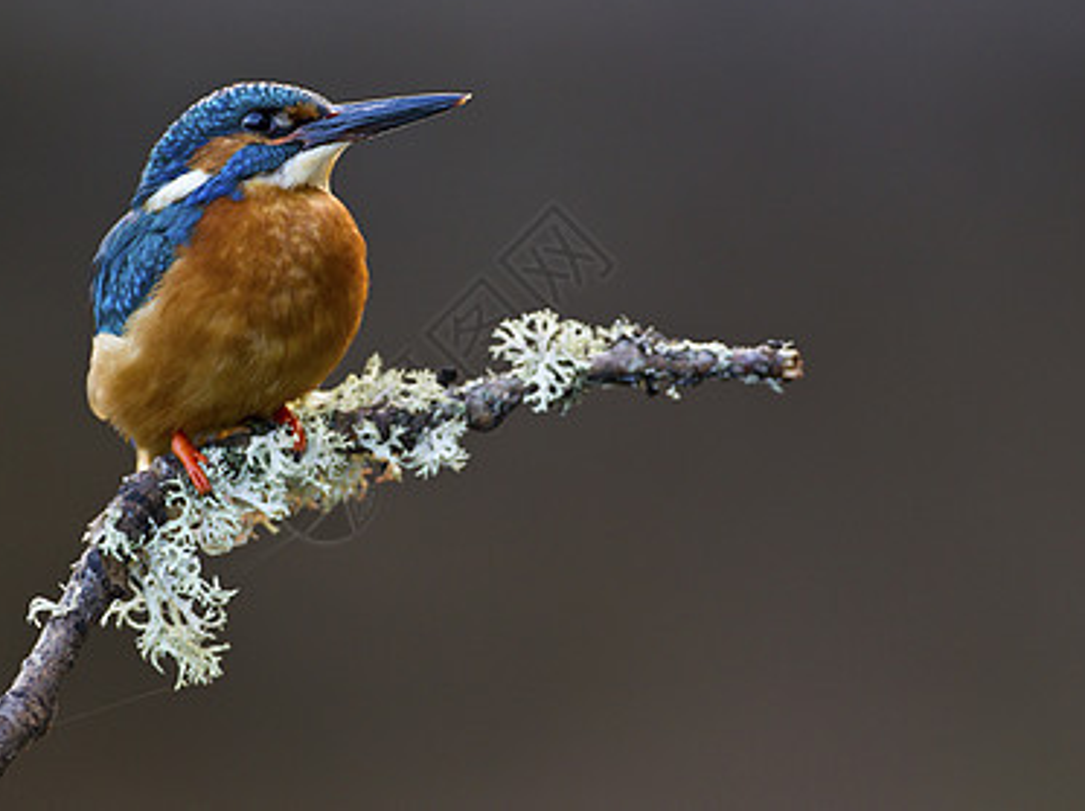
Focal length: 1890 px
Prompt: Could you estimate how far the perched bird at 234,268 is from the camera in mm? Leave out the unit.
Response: 443

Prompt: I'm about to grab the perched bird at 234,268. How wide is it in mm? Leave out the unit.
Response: 61

